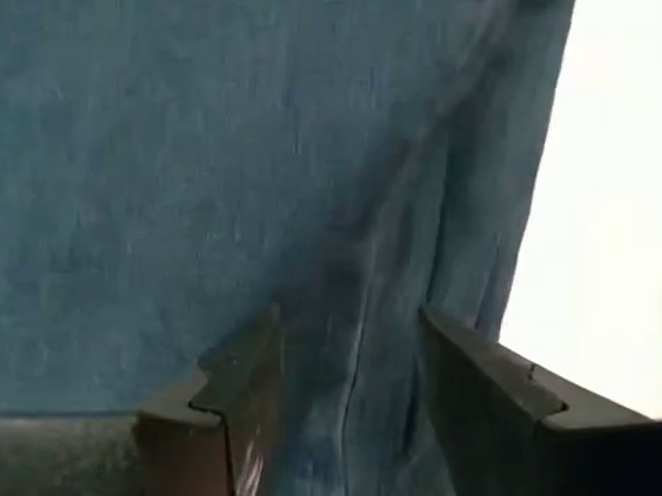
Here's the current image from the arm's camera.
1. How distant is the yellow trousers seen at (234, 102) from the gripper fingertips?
This photo doesn't show any yellow trousers.
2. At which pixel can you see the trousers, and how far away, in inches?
(346, 324), 5.1 in
